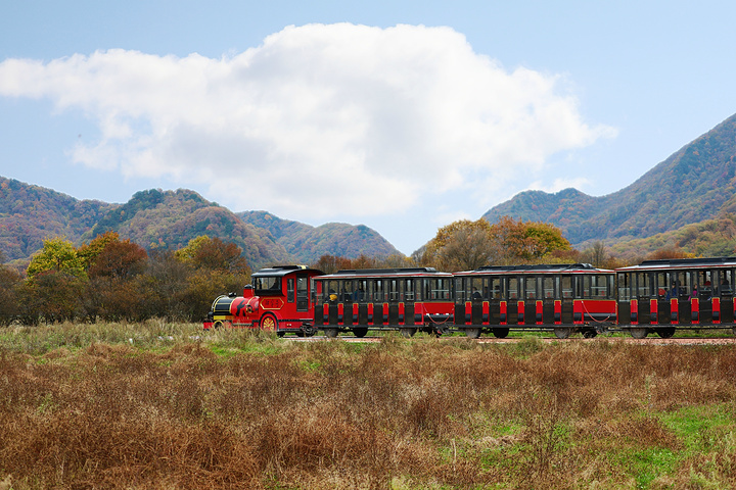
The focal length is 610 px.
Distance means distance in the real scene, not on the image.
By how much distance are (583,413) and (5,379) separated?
12.9m

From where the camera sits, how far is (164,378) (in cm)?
1462

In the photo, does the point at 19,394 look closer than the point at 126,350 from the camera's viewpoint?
Yes

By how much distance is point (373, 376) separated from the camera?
48.1ft

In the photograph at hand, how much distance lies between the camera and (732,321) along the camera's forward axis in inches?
907

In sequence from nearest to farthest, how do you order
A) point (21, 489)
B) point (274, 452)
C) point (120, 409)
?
point (21, 489)
point (274, 452)
point (120, 409)

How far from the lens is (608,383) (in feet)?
44.3

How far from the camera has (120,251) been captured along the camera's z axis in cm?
7944

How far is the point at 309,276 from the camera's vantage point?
30.6m

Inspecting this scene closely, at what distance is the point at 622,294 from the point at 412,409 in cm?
1728

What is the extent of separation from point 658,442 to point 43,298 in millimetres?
54722

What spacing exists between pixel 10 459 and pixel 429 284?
20.9 metres

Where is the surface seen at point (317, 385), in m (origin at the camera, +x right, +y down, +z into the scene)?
(-1.15, 3.21, 13.84)

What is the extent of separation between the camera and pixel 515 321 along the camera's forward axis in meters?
25.8

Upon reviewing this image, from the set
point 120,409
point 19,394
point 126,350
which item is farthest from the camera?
point 126,350

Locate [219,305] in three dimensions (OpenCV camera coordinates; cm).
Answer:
(-769, 314, 3138)

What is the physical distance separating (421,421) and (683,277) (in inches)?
706

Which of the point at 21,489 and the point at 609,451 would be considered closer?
the point at 21,489

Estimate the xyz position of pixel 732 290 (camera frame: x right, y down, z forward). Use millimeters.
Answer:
(13878, 1732, 23109)

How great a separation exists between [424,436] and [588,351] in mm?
10194

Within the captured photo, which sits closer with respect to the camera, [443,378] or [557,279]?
[443,378]

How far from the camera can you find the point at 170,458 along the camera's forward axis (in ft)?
25.3

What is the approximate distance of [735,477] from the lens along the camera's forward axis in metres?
7.48
